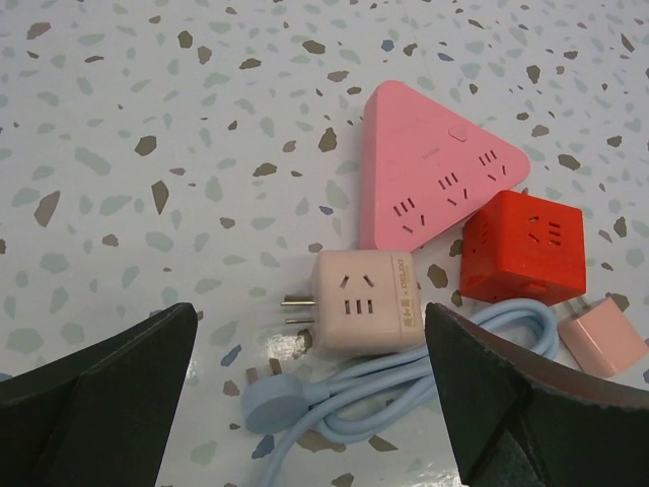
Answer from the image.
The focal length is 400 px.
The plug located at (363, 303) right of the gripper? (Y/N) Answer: Y
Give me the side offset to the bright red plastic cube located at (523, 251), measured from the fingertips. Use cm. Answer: right: 12.7 cm
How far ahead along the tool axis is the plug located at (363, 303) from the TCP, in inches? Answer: 1.6 in
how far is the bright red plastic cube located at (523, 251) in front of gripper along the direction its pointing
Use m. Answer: 0.077 m
